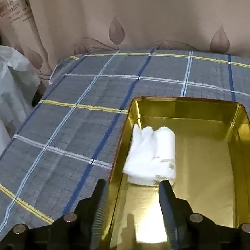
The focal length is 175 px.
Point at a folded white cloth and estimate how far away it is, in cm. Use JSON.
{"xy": [153, 159], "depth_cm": 21.2}
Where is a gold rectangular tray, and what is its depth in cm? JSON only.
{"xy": [248, 157], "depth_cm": 19.3}
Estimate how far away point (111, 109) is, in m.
0.322
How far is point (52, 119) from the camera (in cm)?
33.1
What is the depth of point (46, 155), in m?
0.274
